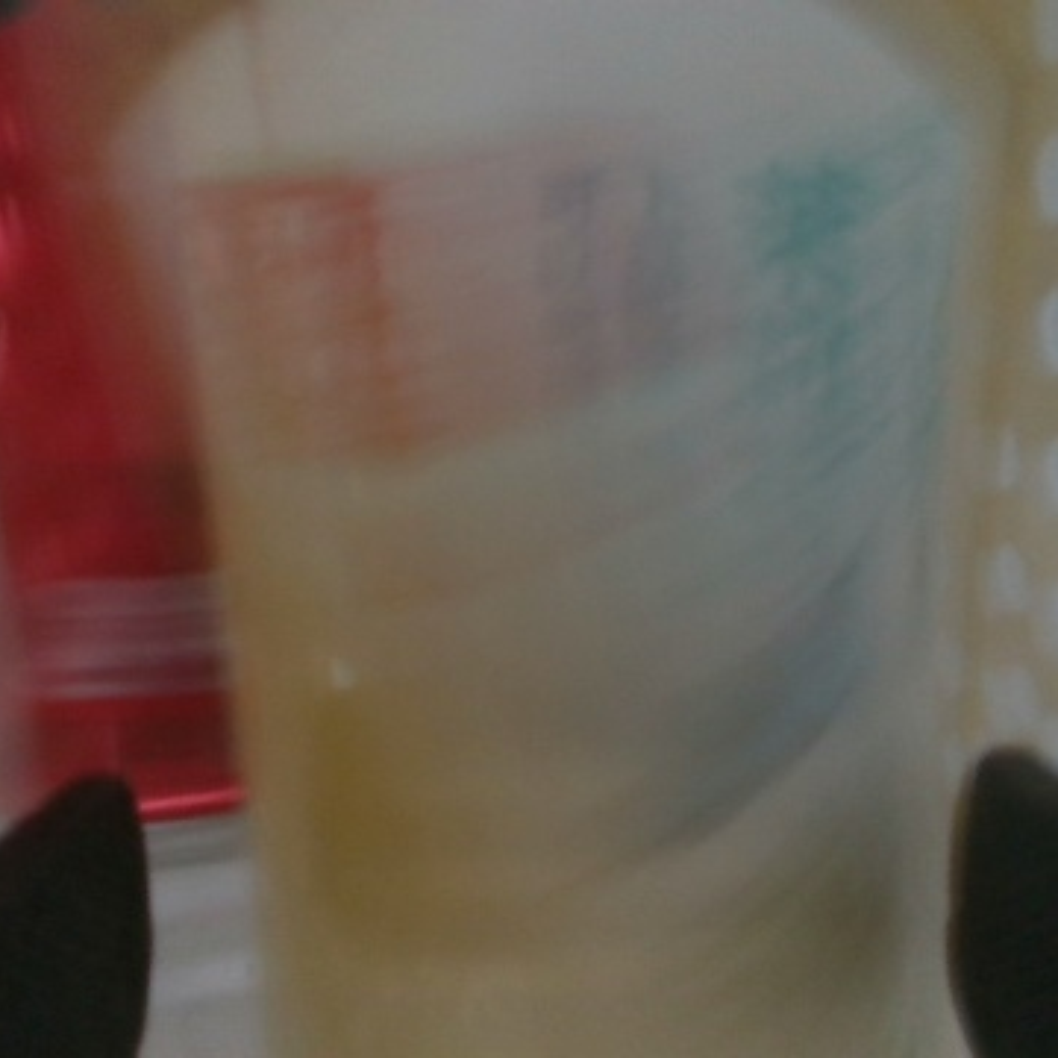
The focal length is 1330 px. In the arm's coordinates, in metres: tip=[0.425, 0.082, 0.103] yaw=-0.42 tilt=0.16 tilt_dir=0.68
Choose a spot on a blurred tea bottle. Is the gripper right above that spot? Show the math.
Blurred tea bottle: pixel (577, 559)
Going straight down, the gripper lands at: (489, 619)
Gap right in the picture ≈ 0.013 m
Gap up in the picture ≈ 0.009 m
Picture right, in the arm's axes = (cos(yaw), sin(yaw)) = (cos(-0.42), sin(-0.42)) = (0.913, -0.408)
Picture up, in the arm's axes = (-sin(yaw), cos(yaw)) = (0.408, 0.913)
Move = gap right · picture right + gap up · picture up = 0.013 · (0.913, -0.408) + 0.009 · (0.408, 0.913) = (0.016, 0.003) m
Target = tip + move = (0.425, 0.082) + (0.016, 0.003) = (0.441, 0.085) m
Distance to move = √(0.016² + 0.003²) = 0.016 m
Lined up (within 0.02 m)? 0.016 < 0.02, so yes
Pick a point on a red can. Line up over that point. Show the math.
Red can: pixel (48, 439)
Going straight down, the gripper lands at: (489, 619)
Gap right in the picture ≈ -0.064 m
Gap up in the picture ≈ 0.030 m
Picture right, in the arm's axes = (cos(yaw), sin(yaw)) = (cos(-0.42), sin(-0.42)) = (0.913, -0.408)
Picture up, in the arm's axes = (-sin(yaw), cos(yaw)) = (0.408, 0.913)
Move = gap right · picture right + gap up · picture up = -0.064 · (0.913, -0.408) + 0.030 · (0.408, 0.913) = (-0.046, 0.054) m
Target = tip + move = (0.425, 0.082) + (-0.046, 0.054) = (0.379, 0.136) m
Distance to move = √((-0.046)² + 0.054²) = 0.071 m
Lined up before moving (within 0.02 m)? 0.071 ≥ 0.02, so no
